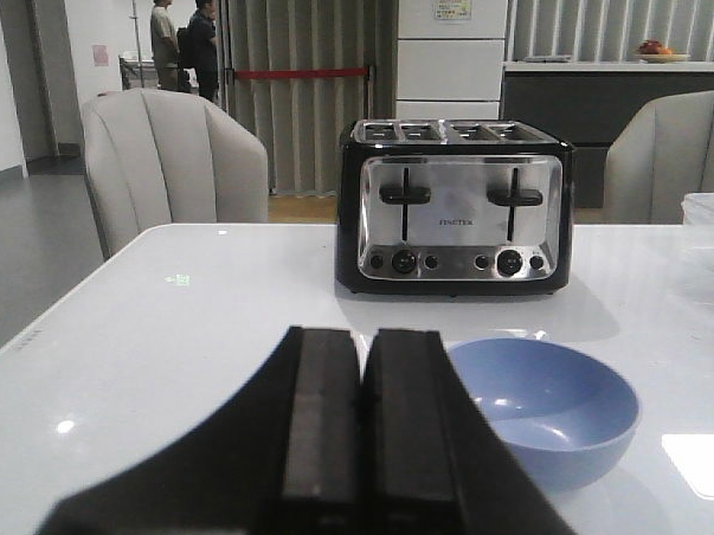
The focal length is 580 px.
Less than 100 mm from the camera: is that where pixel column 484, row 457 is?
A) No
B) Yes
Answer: B
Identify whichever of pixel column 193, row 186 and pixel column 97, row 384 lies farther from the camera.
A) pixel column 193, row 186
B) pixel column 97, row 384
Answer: A
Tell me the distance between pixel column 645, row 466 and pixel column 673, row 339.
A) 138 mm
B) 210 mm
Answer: B
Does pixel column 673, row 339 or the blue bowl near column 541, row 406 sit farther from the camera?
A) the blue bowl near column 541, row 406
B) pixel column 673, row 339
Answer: B
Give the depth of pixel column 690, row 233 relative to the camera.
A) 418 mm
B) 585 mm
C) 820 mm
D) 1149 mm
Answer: C
